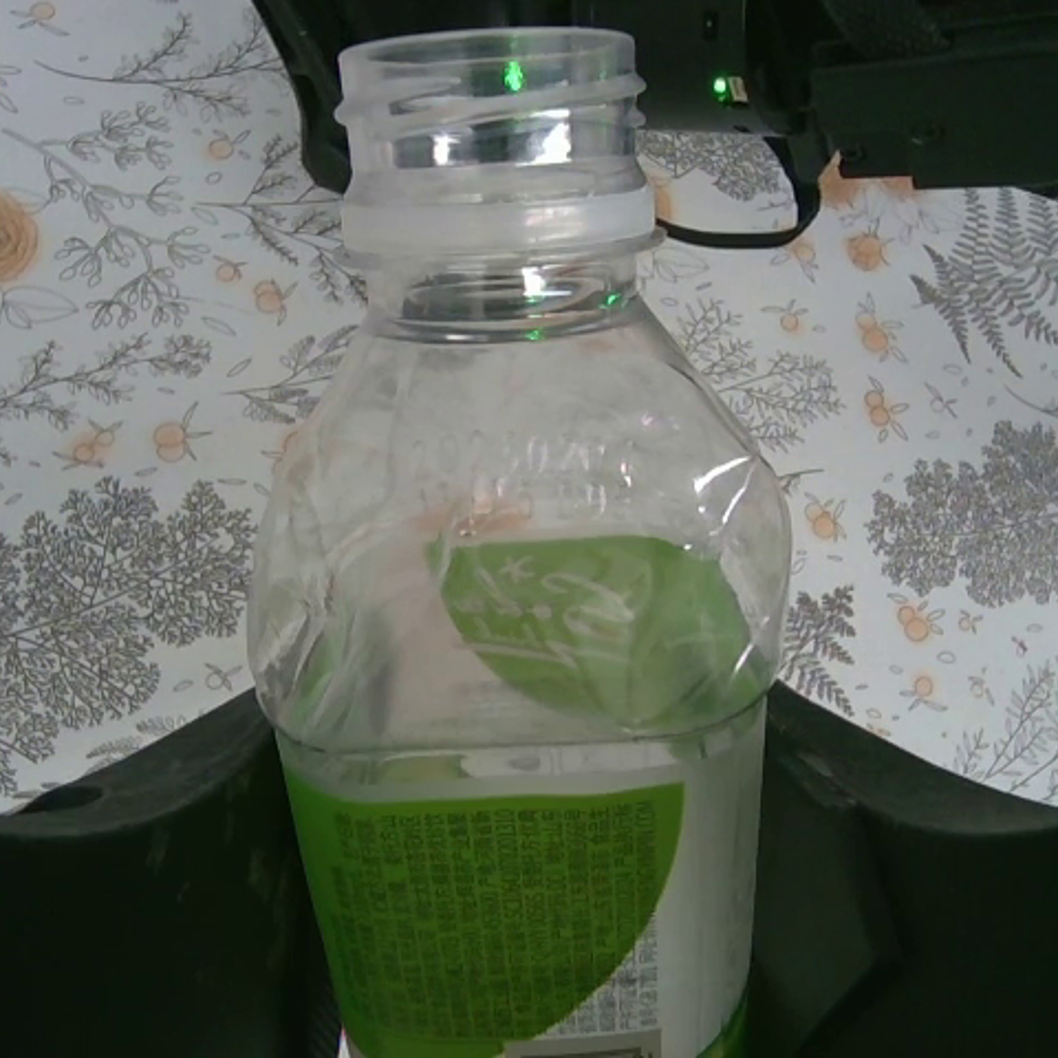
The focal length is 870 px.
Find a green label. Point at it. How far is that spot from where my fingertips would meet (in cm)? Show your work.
Where the fingertips would meet: pixel (534, 640), depth ≈ 14.9 cm
Green label: pixel (474, 915), depth ≈ 8.2 cm
Ahead = object depth - fingertip depth = 8.2 - 14.9 = -6.7 cm
Right of the fingertips ≈ -0.6 cm
Down from the fingertips ≈ 1.8 cm
Straight-line distance = sqrt(ahead^2 + right^2 + down^2) = sqrt((-6.7)^2 + (-0.6)^2 + 1.8^2) = 7.0 cm
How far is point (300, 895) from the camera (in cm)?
9.8
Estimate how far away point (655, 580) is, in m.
0.080
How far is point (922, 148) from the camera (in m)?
0.175
